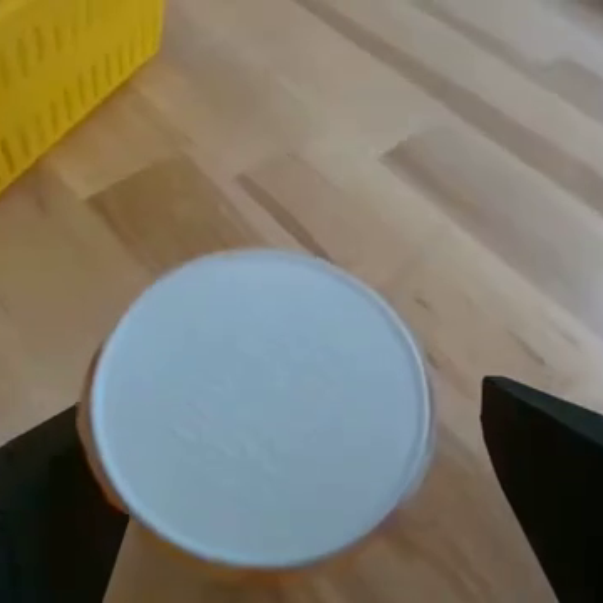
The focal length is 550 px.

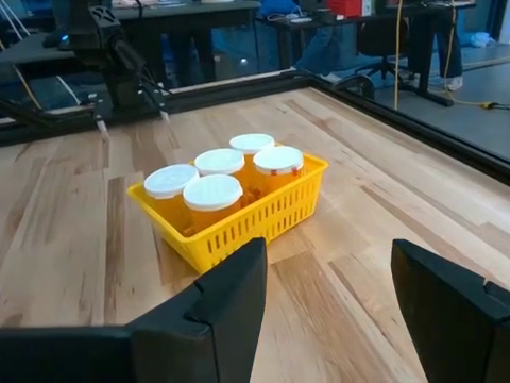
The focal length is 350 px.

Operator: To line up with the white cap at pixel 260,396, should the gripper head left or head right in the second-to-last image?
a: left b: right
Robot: a
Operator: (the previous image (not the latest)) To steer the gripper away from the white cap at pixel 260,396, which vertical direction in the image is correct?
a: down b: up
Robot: a
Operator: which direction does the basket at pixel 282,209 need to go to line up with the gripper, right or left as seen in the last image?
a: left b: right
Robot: b
